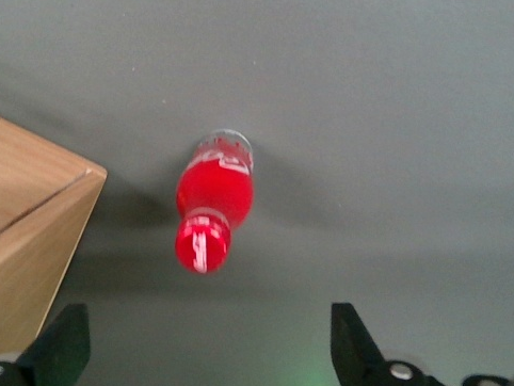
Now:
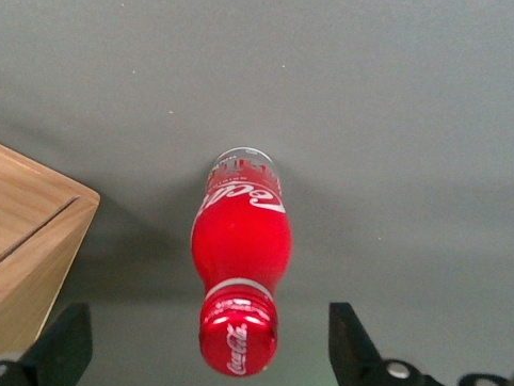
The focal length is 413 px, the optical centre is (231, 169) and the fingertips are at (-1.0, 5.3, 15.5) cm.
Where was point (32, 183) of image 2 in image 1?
[53, 159]
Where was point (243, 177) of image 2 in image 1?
[219, 149]
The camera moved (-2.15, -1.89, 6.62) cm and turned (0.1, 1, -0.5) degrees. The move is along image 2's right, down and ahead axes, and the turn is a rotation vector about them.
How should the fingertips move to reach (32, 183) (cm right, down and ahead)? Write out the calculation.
Match in image 1: (53, 159)
Lens distortion: small
With the camera's turn undone = (53, 159) rotated by (-0.1, -1, 0.5) degrees = (44, 158)
Shift in y = 158 − 183 = -25 px
Pixels from centre = 158 − 169 = -11 px
Depth = (focal length × move down − pixels from centre × move ahead) / shift = (413 × (-1.89) − (-11) × 6.62) / (-25) = (-780.57 − (-72.82)) / (-25) = -707.75 / (-25) = 28.3 cm
Right of the camera = (x − centre x) × depth / focal length = (32 − 231) × 28.3 / 413 = -13.6 cm
Down from the camera = (y − centre y) × depth / focal length = (183 − 169) × 28.3 / 413 = 1.0 cm
From the fingertips = (right, down, depth) − fingertips = (-13.6, 1.0, 28.3) − (-1.0, 5.3, 15.5) = (-12.6, -4.3, 12.8) cm
Between the fingers? no
